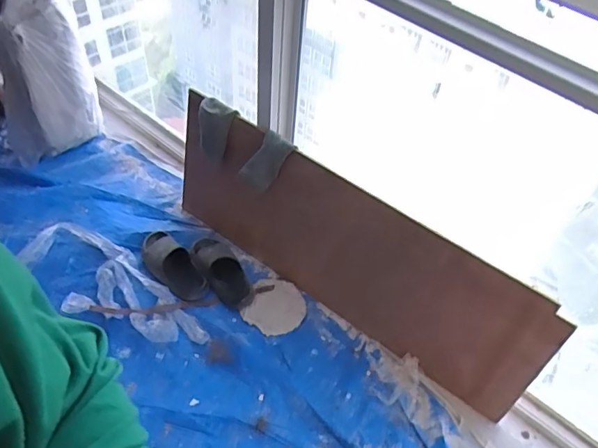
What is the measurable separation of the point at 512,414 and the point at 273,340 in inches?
27.68

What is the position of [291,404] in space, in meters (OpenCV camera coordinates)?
(-0.020, 0.494, 1.420)

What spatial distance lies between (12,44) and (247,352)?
1183 mm

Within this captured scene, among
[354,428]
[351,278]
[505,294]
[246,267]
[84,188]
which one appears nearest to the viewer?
[505,294]

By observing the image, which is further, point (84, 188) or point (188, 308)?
point (84, 188)

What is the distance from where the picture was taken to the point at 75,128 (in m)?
1.962

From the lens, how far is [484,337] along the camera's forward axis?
128.6 centimetres

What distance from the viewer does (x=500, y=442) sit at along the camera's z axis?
1.375 m

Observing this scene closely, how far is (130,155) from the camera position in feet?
6.852

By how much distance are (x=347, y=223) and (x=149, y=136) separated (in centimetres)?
110.4

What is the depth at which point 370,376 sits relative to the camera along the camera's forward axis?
58.15 inches

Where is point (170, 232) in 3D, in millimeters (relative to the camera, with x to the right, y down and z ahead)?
(-435, 30, 1796)

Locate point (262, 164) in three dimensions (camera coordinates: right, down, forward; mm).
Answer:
(-105, -170, 1494)

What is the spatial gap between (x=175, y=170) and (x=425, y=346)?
114.4 centimetres

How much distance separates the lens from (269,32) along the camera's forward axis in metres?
1.214

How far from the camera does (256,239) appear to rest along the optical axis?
1704 mm

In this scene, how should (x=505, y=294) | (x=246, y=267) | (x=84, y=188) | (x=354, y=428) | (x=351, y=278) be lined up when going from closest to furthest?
(x=505, y=294) → (x=354, y=428) → (x=351, y=278) → (x=246, y=267) → (x=84, y=188)

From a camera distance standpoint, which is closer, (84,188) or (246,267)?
(246,267)

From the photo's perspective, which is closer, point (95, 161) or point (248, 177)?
point (248, 177)

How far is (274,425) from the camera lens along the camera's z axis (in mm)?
1385

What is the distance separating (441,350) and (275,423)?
0.492 metres

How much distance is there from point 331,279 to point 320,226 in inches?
7.34

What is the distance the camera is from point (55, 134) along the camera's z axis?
1.913 m
